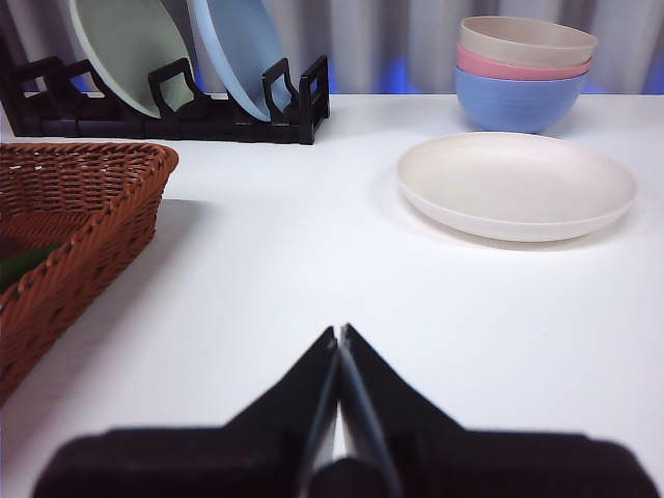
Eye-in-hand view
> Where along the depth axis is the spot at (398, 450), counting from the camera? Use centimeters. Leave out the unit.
6.7
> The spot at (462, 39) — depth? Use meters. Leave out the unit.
0.521
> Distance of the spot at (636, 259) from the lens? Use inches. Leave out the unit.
13.5
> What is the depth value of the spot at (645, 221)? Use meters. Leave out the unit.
0.390
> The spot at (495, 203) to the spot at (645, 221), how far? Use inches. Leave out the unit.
4.7
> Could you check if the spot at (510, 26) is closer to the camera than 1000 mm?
Yes
